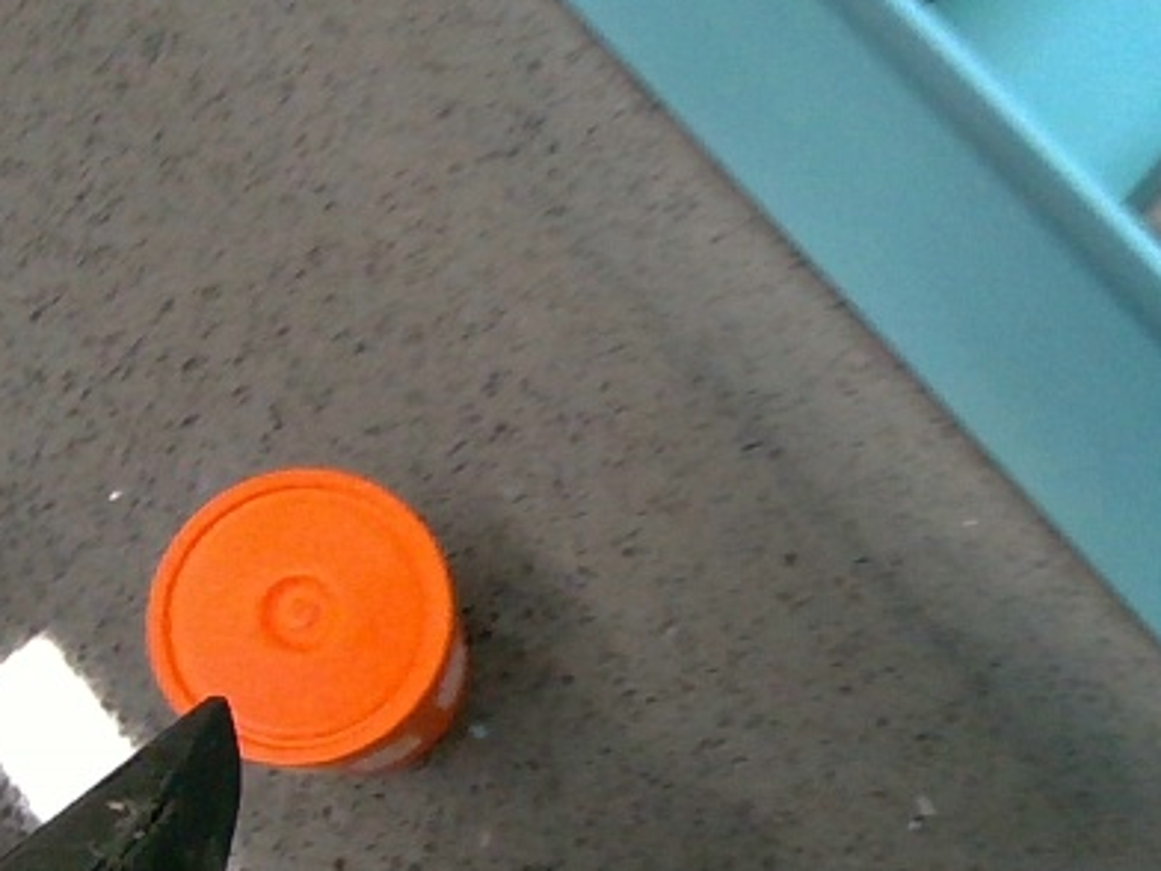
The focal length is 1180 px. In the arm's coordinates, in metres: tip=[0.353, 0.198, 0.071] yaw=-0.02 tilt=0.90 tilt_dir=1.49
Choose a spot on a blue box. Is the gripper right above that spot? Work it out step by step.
Blue box: pixel (949, 149)
Spot straight below the gripper: (572, 843)
Offset right in the picture ≈ 0.057 m
Offset up in the picture ≈ 0.111 m
Picture right, in the arm's axes = (cos(yaw), sin(yaw)) = (cos(-0.02), sin(-0.02)) = (1.000, -0.020)
Picture up, in the arm's axes = (-sin(yaw), cos(yaw)) = (0.020, 1.000)
Move = offset right · picture right + offset up · picture up = 0.057 · (1.000, -0.020) + 0.111 · (0.020, 1.000) = (0.059, 0.110) m
New position = tip + move = (0.353, 0.198) + (0.059, 0.110) = (0.412, 0.308) m
Distance to move = √(0.059² + 0.110²) = 0.125 m
Lined up (within 0.02 m)? 0.125 ≥ 0.02, so no
